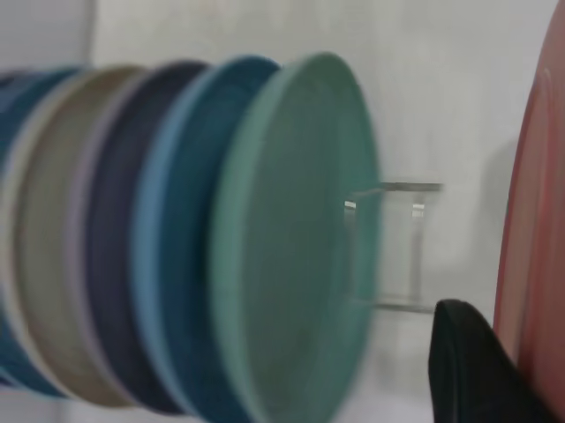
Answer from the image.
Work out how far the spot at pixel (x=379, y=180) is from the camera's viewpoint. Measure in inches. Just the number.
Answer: 11.8
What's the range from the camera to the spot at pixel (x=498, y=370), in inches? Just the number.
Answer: 3.8
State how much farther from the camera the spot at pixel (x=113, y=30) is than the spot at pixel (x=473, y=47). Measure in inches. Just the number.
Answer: 5.3
